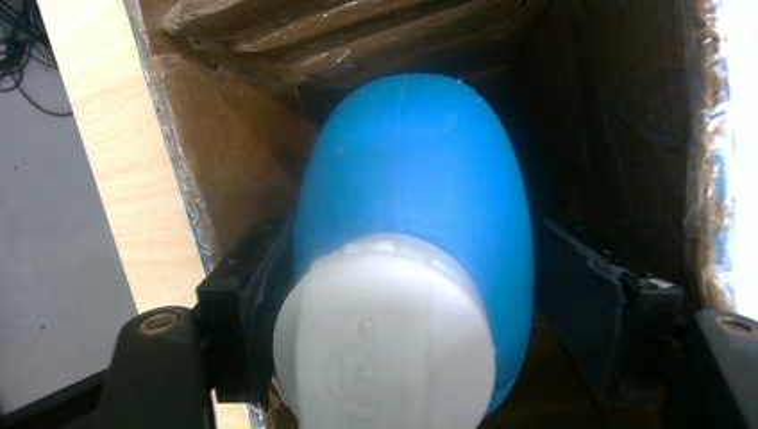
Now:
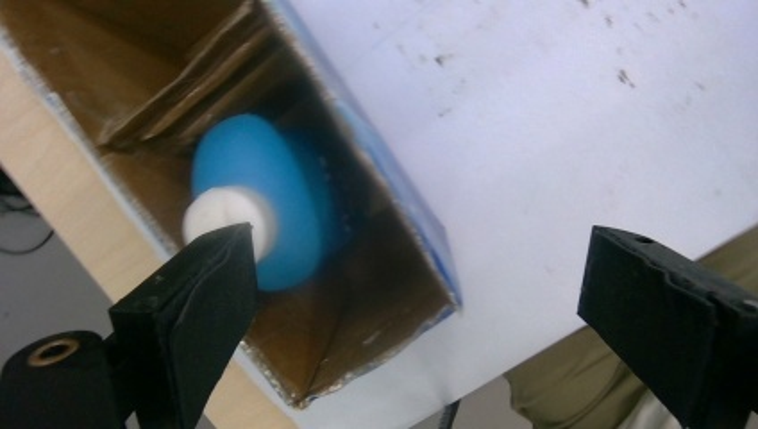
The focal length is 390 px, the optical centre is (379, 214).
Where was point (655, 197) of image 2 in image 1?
out of view
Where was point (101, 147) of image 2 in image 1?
[161, 34]
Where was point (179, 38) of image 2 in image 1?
out of view
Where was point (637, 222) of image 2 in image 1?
out of view
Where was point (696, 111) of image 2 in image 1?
out of view
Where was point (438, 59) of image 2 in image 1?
hidden
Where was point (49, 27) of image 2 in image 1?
out of view
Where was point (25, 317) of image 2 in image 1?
[35, 178]
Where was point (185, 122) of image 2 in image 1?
[310, 47]
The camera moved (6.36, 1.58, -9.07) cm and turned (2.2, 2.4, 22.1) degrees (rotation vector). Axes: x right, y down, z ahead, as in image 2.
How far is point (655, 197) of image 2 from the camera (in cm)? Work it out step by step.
Same point in image 1: out of view, so can't triangulate
Depth ≈ 31.7 cm
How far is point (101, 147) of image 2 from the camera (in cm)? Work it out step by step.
Same point in image 1: (161, 34)
Lens distortion: small
With the camera's turn undone = (161, 34) rotated by (-2.2, -2.4, -22.1) degrees = (92, 146)
Shift in x = 92 − 101 = -9 px, too small to triangulate
Depth ≈ 17.5 cm
